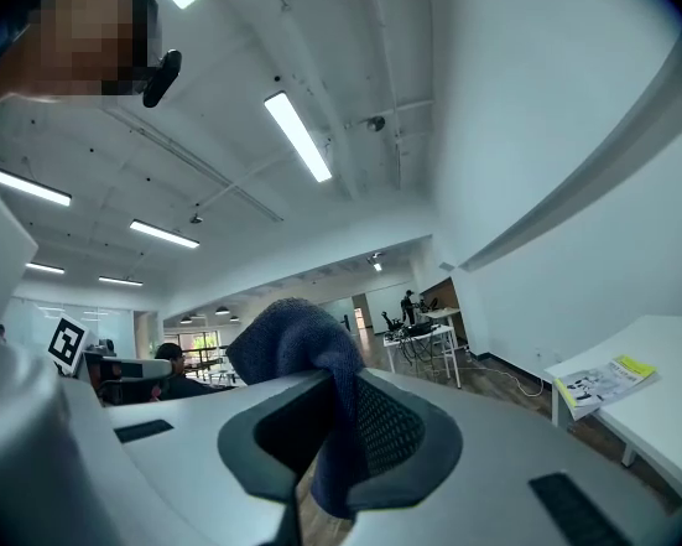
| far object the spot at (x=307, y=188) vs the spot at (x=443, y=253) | The spot at (x=307, y=188) |
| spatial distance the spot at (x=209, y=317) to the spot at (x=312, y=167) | 5.9 m |
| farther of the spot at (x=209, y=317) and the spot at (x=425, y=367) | The spot at (x=209, y=317) |
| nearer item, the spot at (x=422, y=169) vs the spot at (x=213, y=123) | The spot at (x=213, y=123) |
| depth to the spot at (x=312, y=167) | 2.0 m |
